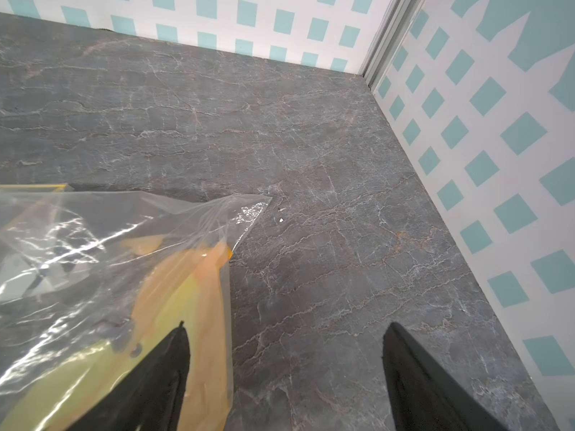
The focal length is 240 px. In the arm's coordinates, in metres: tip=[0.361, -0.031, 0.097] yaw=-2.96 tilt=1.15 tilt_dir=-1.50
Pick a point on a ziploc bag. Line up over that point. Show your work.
Ziploc bag: pixel (76, 274)
Where the gripper would land: (254, 374)
Offset right in the image ≈ -0.127 m
Offset up in the image ≈ 0.049 m
Image right, in the arm's axes = (cos(yaw), sin(yaw)) = (cos(-2.96), sin(-2.96)) = (-0.984, -0.181)
Image up, in the arm's axes = (-sin(yaw), cos(yaw)) = (0.181, -0.984)
Move = offset right * image right + offset up * image up = -0.127 * (-0.984, -0.181) + 0.049 * (0.181, -0.984) = (0.134, -0.025) m
Goal = tip + move = (0.361, -0.031) + (0.134, -0.025) = (0.495, -0.056) m
Distance to move = sqrt(0.134^2 + (-0.025)^2) = 0.136 m
Lined up before the move (within 0.02 m)? 0.136 >= 0.02, so no
